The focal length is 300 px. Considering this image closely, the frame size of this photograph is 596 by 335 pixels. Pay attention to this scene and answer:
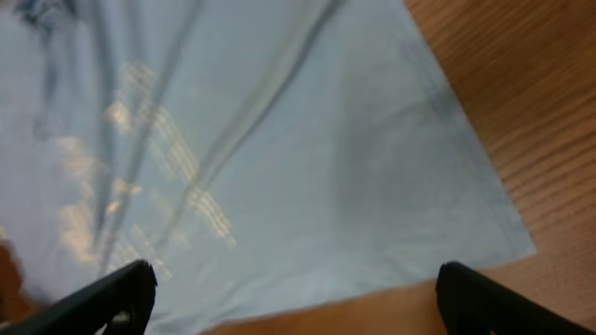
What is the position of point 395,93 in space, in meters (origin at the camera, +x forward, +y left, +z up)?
(0.227, -0.075, 0.055)

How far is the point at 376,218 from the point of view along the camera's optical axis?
269 mm

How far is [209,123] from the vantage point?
11.09 inches

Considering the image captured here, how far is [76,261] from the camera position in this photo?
428mm

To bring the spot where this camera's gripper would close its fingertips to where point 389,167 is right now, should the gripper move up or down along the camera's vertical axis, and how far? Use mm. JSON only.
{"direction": "up", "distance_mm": 33}

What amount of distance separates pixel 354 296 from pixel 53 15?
0.405m

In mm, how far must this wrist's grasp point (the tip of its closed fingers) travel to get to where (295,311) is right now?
276

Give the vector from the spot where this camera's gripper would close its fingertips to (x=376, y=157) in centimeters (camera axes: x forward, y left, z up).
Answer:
(15.4, -6.7, 4.2)

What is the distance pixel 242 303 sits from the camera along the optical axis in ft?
1.180

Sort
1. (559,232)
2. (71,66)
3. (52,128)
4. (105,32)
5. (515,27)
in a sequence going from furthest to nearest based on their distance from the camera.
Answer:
(52,128) → (71,66) → (105,32) → (559,232) → (515,27)

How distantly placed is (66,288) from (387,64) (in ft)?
1.805

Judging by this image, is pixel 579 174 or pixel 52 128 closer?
pixel 579 174

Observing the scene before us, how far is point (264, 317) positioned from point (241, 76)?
276 millimetres

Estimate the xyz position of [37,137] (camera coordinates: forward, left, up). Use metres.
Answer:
(0.356, 0.307, 0.035)

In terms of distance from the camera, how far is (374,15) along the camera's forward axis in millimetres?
212

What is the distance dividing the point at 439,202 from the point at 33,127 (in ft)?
1.461

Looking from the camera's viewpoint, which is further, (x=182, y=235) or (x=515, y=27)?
(x=182, y=235)

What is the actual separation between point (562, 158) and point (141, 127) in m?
0.360

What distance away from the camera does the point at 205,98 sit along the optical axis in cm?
27.3

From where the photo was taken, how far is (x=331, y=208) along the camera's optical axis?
279mm

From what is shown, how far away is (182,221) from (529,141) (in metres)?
0.329

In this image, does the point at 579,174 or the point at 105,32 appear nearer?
the point at 579,174

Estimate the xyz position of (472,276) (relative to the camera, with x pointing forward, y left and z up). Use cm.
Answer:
(7.9, -4.7, -2.9)

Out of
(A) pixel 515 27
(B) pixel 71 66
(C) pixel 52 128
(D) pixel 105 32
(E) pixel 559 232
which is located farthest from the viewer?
(C) pixel 52 128

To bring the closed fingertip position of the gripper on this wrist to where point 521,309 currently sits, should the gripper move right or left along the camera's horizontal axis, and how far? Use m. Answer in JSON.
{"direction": "right", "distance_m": 0.048}

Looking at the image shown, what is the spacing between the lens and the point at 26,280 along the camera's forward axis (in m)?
0.487

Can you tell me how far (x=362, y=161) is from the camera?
25.3cm
